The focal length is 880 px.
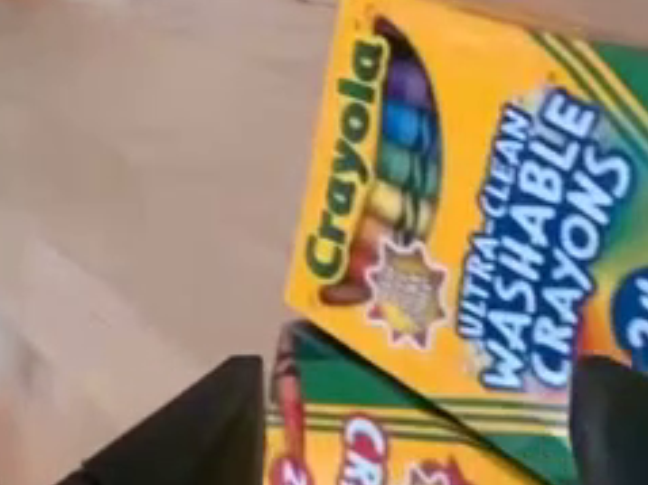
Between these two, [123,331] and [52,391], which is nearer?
[123,331]

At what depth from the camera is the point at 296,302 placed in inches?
7.56

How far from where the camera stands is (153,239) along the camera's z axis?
11.32 inches

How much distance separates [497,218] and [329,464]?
6.9cm

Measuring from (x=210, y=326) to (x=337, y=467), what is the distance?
9.2 centimetres

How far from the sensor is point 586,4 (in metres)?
0.16

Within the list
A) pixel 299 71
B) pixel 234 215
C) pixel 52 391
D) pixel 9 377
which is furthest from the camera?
pixel 9 377

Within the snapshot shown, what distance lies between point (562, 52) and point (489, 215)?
0.099 ft

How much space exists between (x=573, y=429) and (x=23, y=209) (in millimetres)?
301

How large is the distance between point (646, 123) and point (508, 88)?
27 mm

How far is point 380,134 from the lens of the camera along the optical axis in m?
0.17

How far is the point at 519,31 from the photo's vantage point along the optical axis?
5.71 inches

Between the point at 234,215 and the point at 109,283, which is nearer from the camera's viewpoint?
the point at 234,215

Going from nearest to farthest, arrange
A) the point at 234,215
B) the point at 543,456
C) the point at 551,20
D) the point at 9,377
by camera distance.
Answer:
the point at 543,456 < the point at 551,20 < the point at 234,215 < the point at 9,377

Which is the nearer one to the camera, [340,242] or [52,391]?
[340,242]

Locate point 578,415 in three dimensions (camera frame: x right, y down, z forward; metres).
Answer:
(0.030, 0.020, 0.103)

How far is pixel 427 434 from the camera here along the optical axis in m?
0.17

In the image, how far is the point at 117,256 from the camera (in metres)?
0.30

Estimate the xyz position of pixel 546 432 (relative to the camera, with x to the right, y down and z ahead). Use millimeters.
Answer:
(37, 32, 147)

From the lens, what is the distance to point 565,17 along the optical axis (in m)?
0.17

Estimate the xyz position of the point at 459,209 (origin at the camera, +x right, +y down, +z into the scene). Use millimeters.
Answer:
(24, -6, 158)

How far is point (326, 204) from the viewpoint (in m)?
0.18
